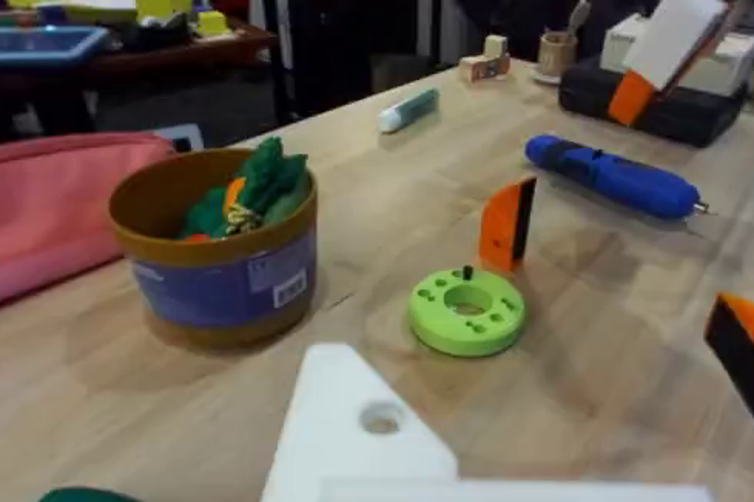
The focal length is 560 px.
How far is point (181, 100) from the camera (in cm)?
323.5
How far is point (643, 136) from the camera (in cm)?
78.0
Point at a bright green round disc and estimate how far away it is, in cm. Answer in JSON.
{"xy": [464, 302], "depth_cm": 45.4}
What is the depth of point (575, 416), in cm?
37.0
